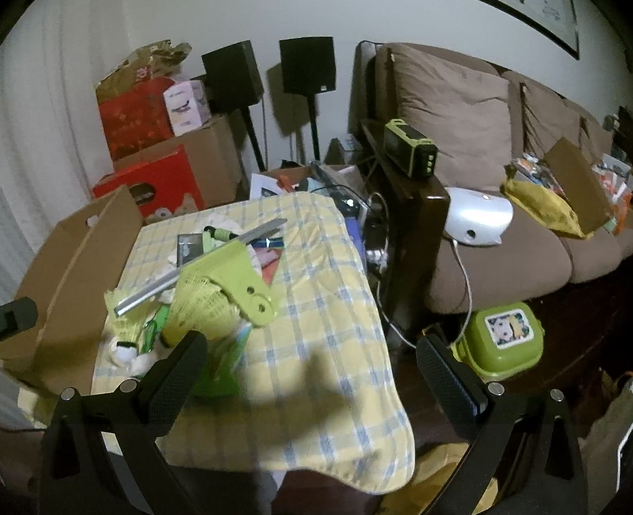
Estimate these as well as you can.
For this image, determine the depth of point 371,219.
Roughly 58.3cm from the viewpoint.
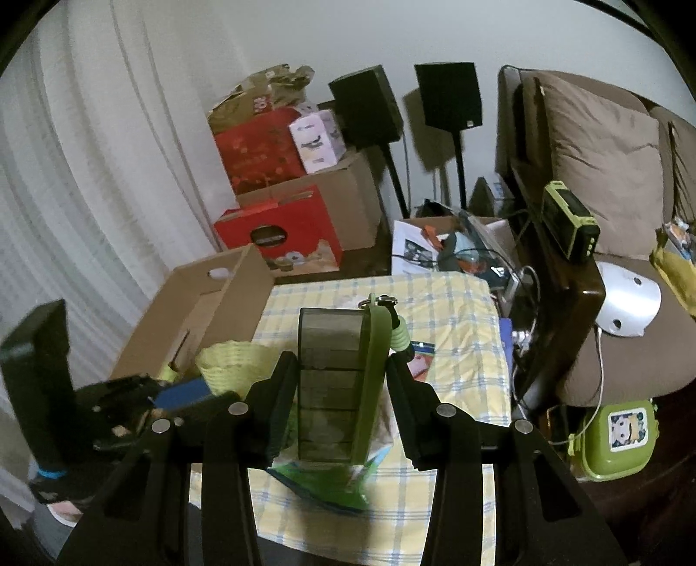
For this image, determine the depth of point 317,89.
Roughly 78.5cm from the viewpoint.
